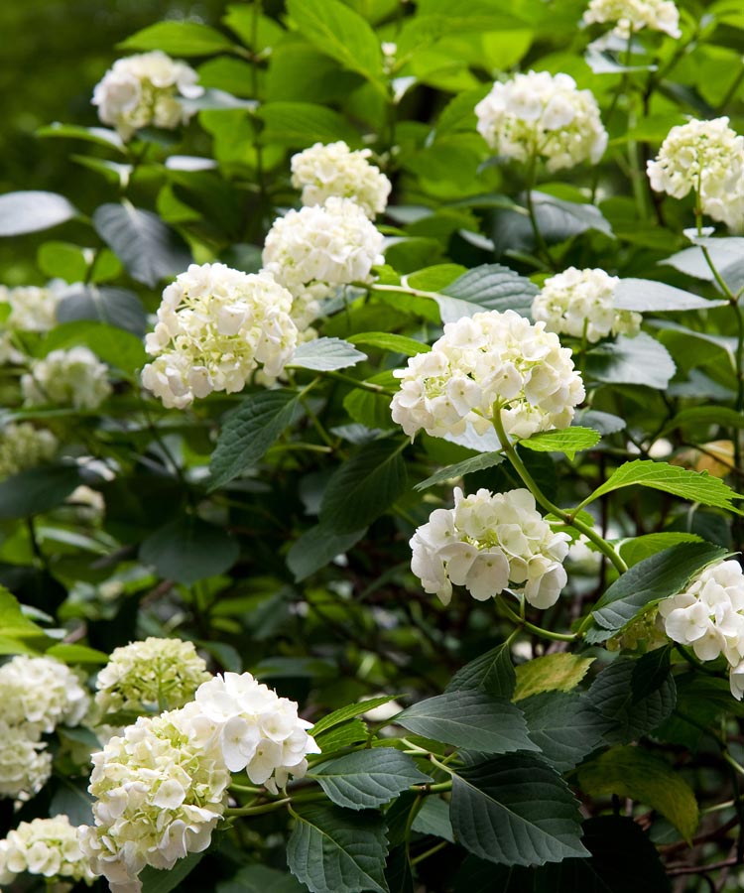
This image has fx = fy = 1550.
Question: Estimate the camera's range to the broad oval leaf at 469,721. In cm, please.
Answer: 125 cm

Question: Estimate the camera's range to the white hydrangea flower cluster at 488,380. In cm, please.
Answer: 123 cm

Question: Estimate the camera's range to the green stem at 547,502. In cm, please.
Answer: 128 cm

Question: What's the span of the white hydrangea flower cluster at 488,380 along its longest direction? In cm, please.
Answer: 15 cm

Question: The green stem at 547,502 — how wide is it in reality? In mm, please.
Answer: 7 mm

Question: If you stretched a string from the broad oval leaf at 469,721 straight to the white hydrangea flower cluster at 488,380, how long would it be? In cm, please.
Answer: 28 cm

